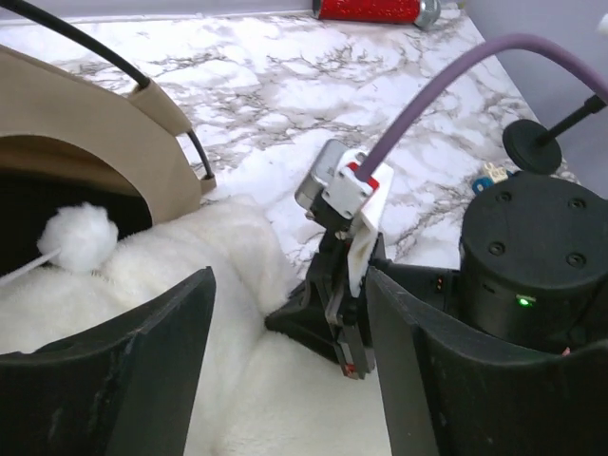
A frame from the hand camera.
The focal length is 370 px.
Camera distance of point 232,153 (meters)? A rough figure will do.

0.46 meters.

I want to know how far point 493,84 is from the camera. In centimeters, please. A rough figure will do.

67 centimeters.

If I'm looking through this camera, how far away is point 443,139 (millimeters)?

579 millimeters.

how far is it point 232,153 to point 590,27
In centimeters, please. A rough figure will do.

62 centimeters.

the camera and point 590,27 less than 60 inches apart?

Yes.

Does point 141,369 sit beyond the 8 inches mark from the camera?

No.

